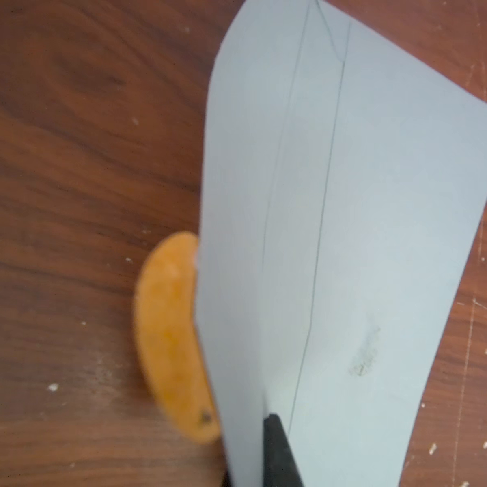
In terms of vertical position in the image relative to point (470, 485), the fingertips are further up.
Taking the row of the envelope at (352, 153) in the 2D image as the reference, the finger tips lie below it.
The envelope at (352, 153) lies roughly 102mm from the fingertips.
